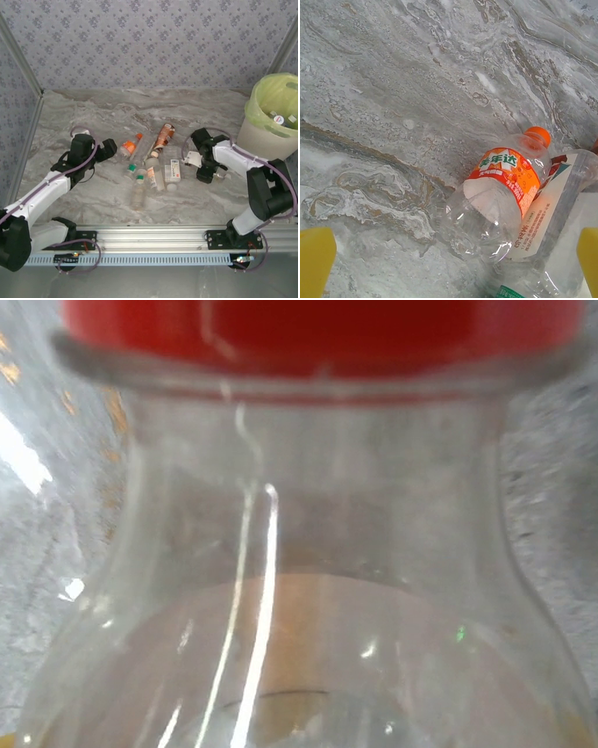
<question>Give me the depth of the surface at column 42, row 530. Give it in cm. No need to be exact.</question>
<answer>Approximately 10 cm.</answer>
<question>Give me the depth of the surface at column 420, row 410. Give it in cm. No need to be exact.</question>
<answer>Approximately 9 cm.</answer>
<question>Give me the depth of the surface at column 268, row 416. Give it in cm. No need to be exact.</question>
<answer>Approximately 9 cm.</answer>
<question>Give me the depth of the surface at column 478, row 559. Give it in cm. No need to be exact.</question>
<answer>Approximately 11 cm.</answer>
